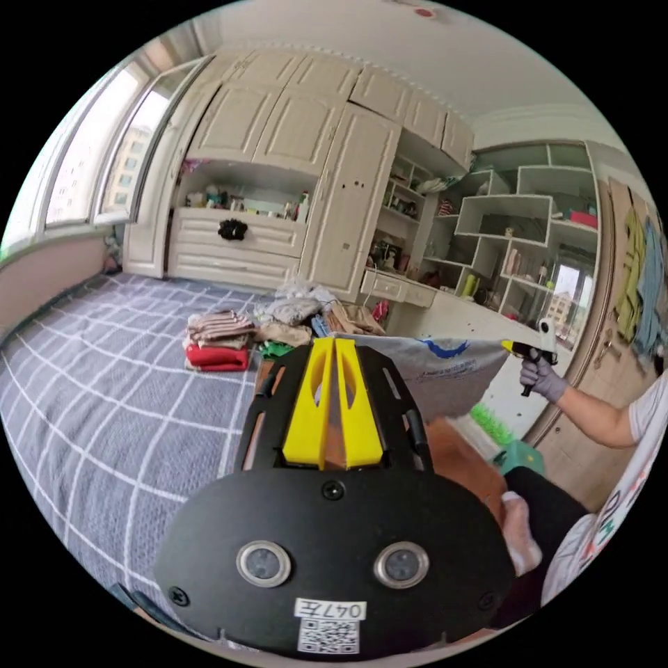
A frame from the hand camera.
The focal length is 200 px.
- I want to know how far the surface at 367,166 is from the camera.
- 1.604 m
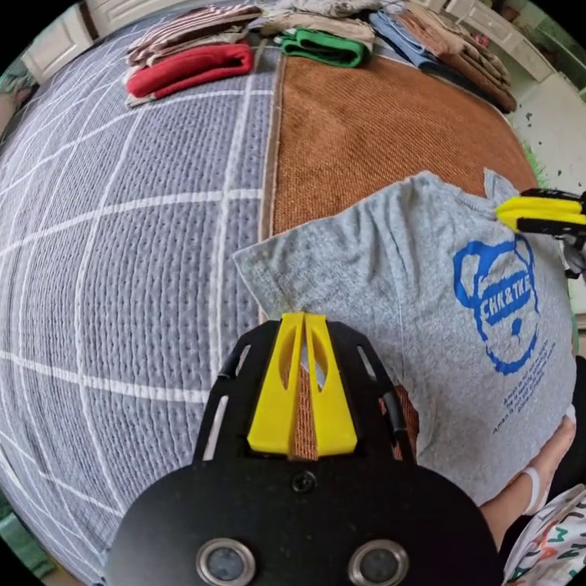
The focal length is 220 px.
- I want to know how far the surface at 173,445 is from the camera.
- 0.222 m
